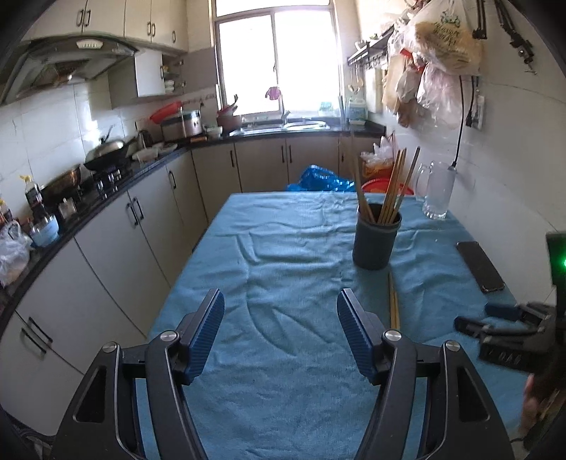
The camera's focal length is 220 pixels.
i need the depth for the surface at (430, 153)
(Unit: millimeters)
The camera is 773 millimeters from the surface at (430, 153).
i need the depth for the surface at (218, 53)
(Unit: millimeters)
The camera is 1457 millimeters from the surface at (218, 53).
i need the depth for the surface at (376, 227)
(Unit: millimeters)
The camera is 327 millimeters from the surface at (376, 227).
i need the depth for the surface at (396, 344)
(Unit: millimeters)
The camera is 68 millimeters from the surface at (396, 344).
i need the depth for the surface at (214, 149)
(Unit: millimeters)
The camera is 1461 millimeters from the surface at (214, 149).
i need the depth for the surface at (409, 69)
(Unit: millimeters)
The camera is 638 millimeters from the surface at (409, 69).
